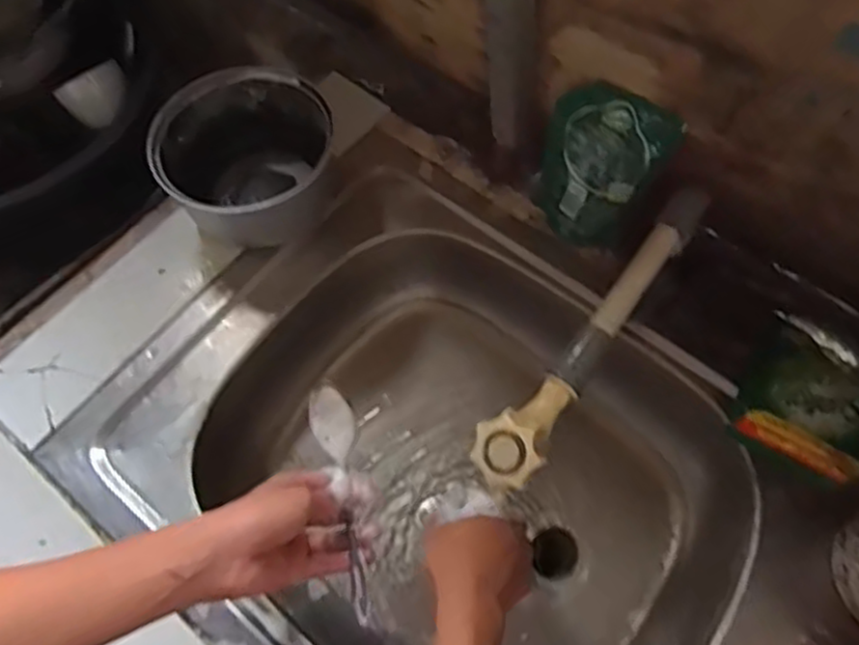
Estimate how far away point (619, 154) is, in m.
0.688
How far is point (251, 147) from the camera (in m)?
0.688
